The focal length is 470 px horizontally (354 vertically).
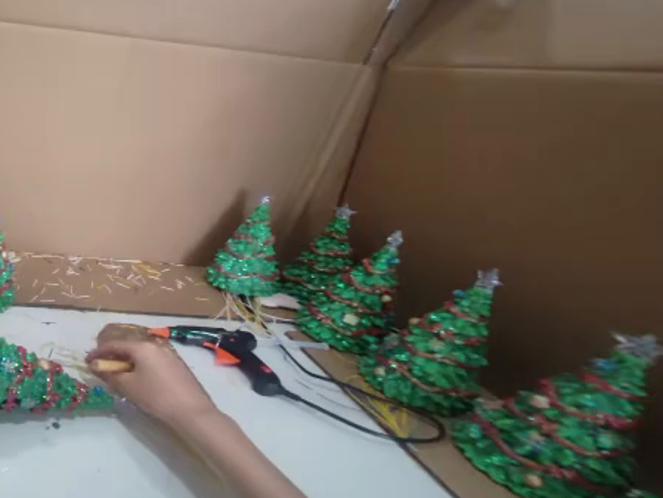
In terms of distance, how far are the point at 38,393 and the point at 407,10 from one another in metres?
0.756

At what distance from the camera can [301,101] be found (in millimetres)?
743

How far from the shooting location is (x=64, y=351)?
483mm

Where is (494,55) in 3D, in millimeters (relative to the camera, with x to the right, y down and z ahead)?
(162, -282, 671)

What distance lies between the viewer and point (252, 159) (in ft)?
2.534

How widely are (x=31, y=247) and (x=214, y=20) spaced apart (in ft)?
1.666

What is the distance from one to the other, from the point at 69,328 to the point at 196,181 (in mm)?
362

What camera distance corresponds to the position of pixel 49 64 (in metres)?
0.510

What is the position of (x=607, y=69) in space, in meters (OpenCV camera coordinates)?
(0.235, -0.236, 0.653)

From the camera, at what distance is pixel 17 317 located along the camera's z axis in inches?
19.89

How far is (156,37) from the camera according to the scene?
22.18 inches

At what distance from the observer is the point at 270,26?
0.634m

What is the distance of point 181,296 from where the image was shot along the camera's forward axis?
2.354 ft

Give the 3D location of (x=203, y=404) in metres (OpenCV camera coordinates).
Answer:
(-0.089, 0.164, 0.406)

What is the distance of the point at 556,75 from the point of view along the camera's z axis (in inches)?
25.99
